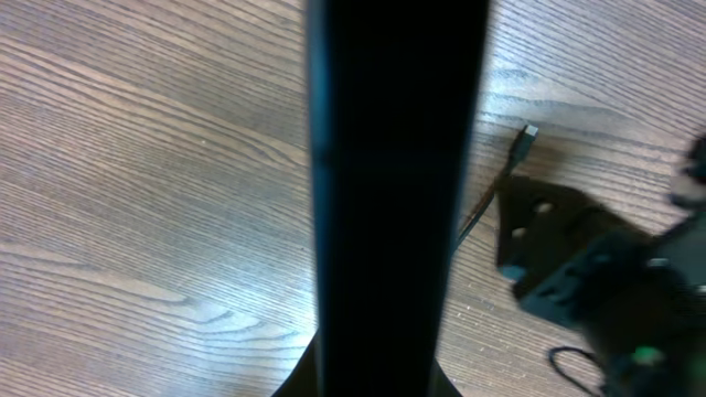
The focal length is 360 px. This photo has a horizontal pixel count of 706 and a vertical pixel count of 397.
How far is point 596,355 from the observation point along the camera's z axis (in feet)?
0.583

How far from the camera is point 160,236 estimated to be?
307 mm

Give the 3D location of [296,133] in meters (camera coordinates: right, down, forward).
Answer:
(-0.047, -0.052, 0.288)

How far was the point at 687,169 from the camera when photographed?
0.173 m

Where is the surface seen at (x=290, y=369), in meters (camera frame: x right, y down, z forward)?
(-0.061, 0.164, 0.343)

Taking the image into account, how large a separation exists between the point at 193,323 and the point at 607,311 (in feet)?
1.046

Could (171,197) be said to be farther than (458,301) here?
No

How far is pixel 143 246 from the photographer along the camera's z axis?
0.309 meters

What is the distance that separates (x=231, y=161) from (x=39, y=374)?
0.284 m

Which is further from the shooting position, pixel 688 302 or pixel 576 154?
pixel 576 154

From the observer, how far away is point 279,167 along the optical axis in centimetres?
29.4

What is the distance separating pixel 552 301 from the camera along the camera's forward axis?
191mm

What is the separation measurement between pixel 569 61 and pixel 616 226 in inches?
6.62

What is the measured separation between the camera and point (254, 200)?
0.301 meters

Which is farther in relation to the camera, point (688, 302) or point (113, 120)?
point (113, 120)

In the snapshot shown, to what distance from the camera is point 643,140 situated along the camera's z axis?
296 millimetres

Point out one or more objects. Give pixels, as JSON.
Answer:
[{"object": "phone", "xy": [398, 165]}]

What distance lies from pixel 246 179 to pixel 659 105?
0.343 m
